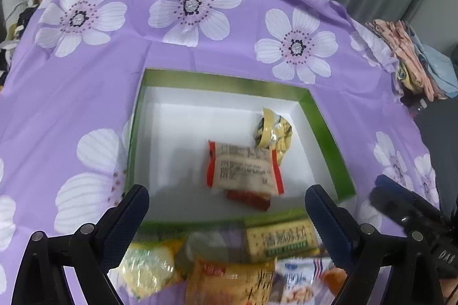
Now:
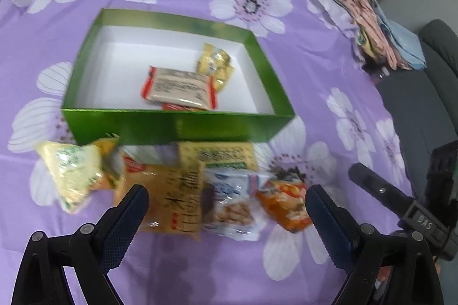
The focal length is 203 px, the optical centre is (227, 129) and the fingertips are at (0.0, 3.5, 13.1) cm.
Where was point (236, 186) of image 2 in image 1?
[304, 274]
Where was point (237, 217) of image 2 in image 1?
[301, 297]
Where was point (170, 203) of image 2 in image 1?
[245, 296]
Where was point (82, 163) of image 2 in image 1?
[154, 264]
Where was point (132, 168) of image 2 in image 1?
[208, 271]
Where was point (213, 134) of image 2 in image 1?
[278, 217]
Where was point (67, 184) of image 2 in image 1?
[138, 282]
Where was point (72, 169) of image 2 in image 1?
[144, 270]
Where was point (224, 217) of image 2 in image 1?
[290, 298]
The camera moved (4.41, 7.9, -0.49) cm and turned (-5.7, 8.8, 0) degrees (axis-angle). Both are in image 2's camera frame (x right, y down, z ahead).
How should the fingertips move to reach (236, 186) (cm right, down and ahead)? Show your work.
Same point in image 1: (304, 274)
Lens distortion: too large to triangulate
Depth by eye ~ 18.9 cm
Right of the camera ~ 0.9 cm
Down from the camera ~ 5.5 cm
Offset = (right, down, depth) - fingertips = (0.9, 5.5, 18.9) - (0.0, 3.5, 13.1) = (0.9, 2.0, 5.8) cm
Between the fingers? no
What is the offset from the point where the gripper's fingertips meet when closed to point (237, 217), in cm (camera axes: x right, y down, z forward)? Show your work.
Same point in image 1: (301, 297)
Lens distortion: too large to triangulate
Depth by eye ~ 18.2 cm
Right of the camera ~ 1.0 cm
Down from the camera ~ 8.5 cm
Offset = (right, down, depth) - fingertips = (1.0, 8.5, 18.2) - (0.0, 3.5, 13.1) = (1.0, 5.0, 5.1) cm
Between the fingers? no
